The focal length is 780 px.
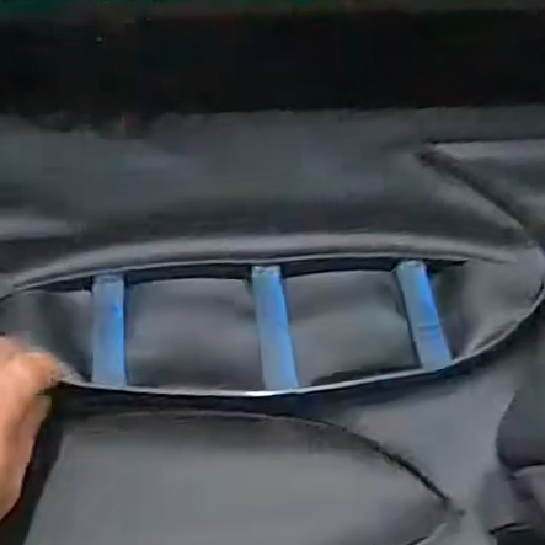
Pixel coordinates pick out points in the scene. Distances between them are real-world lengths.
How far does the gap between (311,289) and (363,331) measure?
4.5 centimetres

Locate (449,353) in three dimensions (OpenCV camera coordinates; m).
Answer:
(0.107, 0.049, 0.470)

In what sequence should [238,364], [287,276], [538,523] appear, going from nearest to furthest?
[538,523], [238,364], [287,276]

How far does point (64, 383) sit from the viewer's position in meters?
0.43

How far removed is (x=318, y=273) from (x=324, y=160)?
0.479 ft

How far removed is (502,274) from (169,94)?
0.31 m

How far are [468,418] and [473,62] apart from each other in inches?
13.48

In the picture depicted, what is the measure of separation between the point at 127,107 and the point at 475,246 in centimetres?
29.9

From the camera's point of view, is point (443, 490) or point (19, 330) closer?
point (443, 490)

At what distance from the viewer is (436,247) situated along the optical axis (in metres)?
0.52

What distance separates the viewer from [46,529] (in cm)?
39.7

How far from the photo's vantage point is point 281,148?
632 millimetres

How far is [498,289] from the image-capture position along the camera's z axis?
0.49 metres

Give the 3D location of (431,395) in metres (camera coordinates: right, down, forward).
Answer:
(0.093, 0.072, 0.455)

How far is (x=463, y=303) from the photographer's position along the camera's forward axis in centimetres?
49.0

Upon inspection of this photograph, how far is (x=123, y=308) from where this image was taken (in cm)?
48.9

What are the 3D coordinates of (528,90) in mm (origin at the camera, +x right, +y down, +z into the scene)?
(222, -158, 667)

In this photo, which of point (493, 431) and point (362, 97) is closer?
point (493, 431)

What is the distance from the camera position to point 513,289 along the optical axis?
491 mm

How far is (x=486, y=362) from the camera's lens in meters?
0.47

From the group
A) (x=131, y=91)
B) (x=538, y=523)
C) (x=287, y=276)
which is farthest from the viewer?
(x=131, y=91)

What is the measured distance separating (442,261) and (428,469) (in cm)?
15.1
